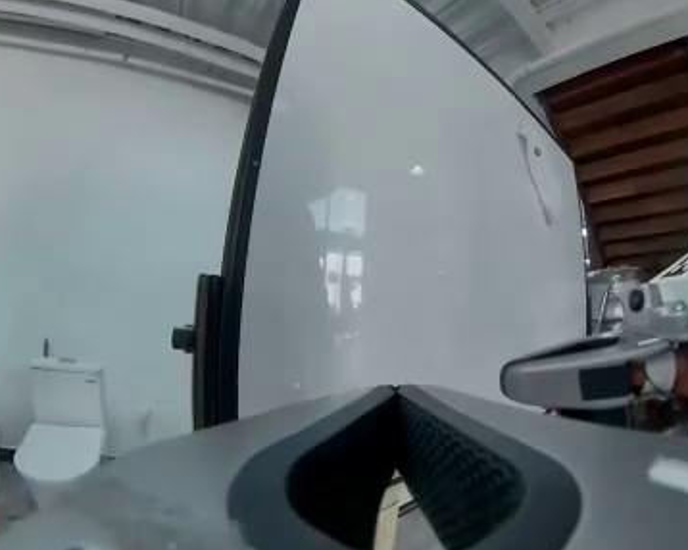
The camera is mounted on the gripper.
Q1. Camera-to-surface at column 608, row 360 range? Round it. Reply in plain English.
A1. I'd estimate 12 cm.

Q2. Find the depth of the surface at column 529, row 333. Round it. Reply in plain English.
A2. Its depth is about 59 cm.

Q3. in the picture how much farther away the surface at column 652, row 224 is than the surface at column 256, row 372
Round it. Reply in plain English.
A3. Something like 152 cm.

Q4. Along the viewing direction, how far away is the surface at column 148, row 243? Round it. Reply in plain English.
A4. Roughly 161 cm from the viewpoint.

